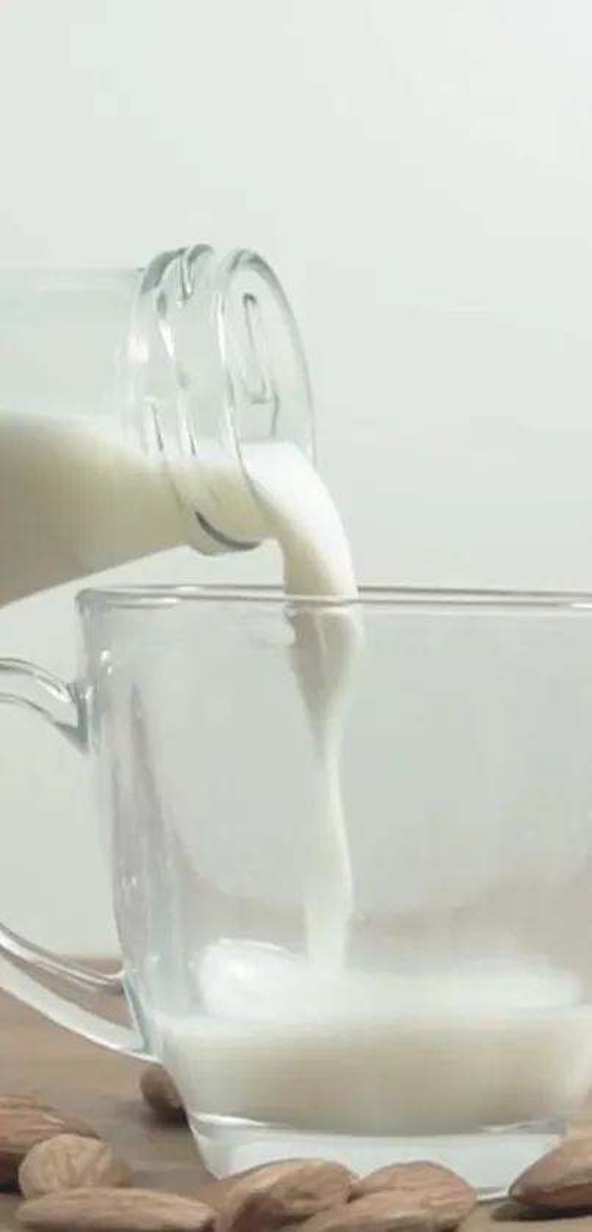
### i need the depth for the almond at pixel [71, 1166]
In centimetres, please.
Looks like 43.3 cm.

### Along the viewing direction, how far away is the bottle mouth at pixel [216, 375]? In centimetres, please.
Somewhere near 48.8 cm.

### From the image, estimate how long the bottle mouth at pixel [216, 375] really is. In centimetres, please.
Around 4.8 cm, longest side.

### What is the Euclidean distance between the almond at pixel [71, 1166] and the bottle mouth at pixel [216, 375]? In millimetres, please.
128 mm or so.

